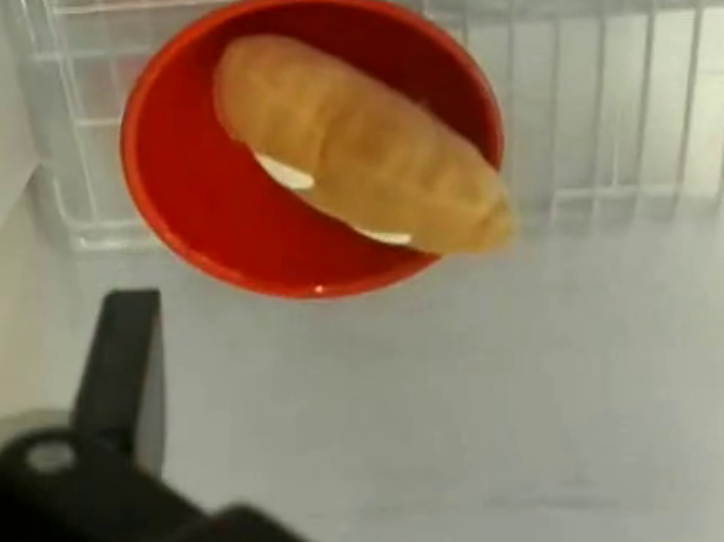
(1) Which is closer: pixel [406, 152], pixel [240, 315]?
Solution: Pixel [406, 152]
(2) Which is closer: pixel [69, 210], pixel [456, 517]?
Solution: Pixel [456, 517]
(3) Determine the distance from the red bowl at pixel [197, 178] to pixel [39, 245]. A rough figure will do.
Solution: 9 cm
